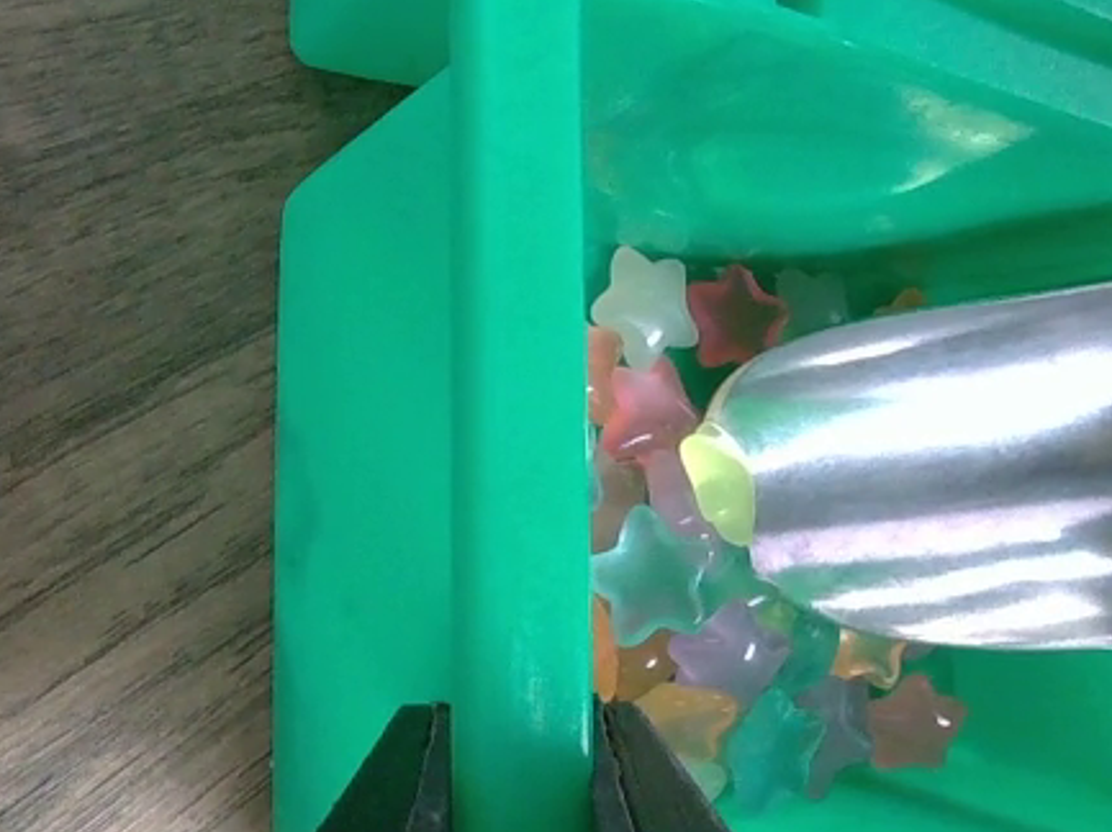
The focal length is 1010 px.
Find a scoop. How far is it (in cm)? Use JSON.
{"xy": [1074, 466], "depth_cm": 15.1}
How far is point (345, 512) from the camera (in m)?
0.123
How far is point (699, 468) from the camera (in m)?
0.169
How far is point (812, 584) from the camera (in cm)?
16.9
